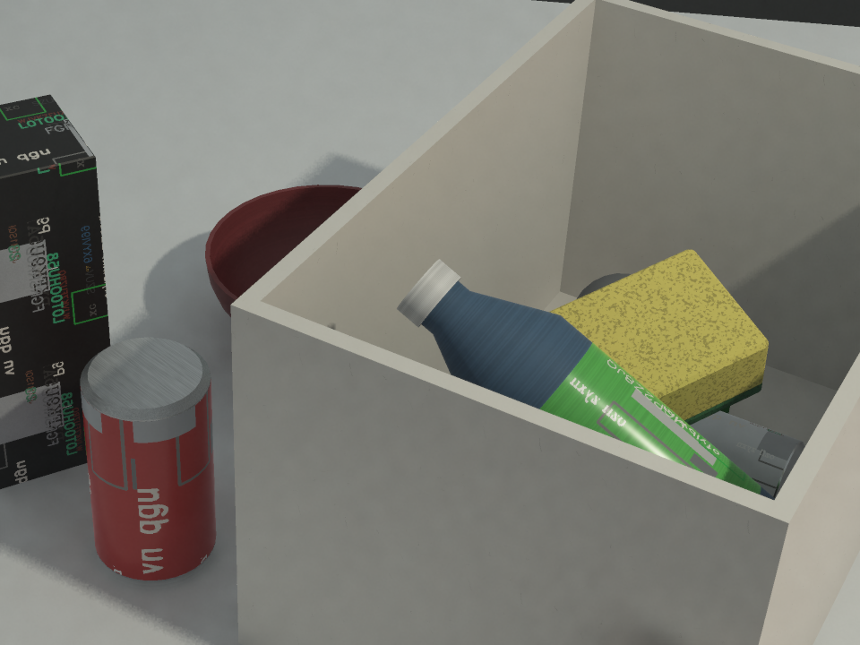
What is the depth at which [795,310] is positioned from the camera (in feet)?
3.452

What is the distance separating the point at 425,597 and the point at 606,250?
380 millimetres

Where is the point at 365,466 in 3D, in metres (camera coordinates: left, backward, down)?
(0.029, -0.758, 0.065)

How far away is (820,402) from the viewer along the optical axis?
105.8 centimetres

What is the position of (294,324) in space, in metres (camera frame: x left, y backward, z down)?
(0.059, -0.737, 0.001)

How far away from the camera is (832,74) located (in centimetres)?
95.7

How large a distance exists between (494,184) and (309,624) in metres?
0.276

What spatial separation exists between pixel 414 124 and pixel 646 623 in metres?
0.660

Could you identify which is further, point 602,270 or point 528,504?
point 602,270

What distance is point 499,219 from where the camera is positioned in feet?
3.236

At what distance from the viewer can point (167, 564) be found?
899 millimetres

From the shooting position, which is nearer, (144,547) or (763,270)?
(144,547)

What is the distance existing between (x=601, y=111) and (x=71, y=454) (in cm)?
38.3

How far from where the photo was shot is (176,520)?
88.3 centimetres

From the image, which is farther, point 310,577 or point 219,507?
point 219,507

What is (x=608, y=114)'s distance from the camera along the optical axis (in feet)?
3.428

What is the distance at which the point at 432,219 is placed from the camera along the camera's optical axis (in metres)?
0.895
